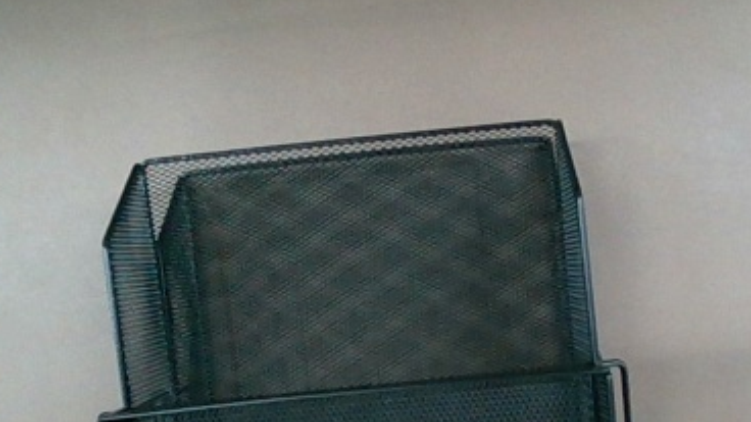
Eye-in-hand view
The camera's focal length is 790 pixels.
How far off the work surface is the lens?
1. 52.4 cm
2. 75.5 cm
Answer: 1
